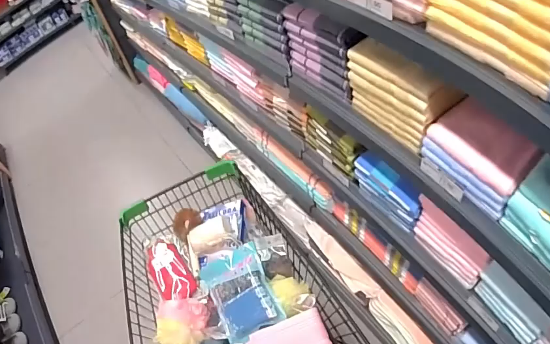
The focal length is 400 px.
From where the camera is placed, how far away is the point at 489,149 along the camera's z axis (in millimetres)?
638

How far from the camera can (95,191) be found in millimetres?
2140

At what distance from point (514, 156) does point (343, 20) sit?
37.7 centimetres

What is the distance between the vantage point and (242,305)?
0.896 metres

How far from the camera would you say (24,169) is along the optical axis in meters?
2.472

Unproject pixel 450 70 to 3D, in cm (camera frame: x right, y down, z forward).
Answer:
(24.8, -15.7, 53.3)

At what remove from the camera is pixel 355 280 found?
1.316 meters

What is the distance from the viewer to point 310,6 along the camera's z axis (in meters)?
0.760

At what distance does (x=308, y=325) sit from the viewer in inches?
31.94

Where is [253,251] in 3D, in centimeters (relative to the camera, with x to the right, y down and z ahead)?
(-5.3, 19.4, 97.3)

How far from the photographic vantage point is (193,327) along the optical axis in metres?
0.839

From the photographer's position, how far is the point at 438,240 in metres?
0.834

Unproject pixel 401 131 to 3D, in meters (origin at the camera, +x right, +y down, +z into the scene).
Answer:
(0.240, -0.085, 0.748)
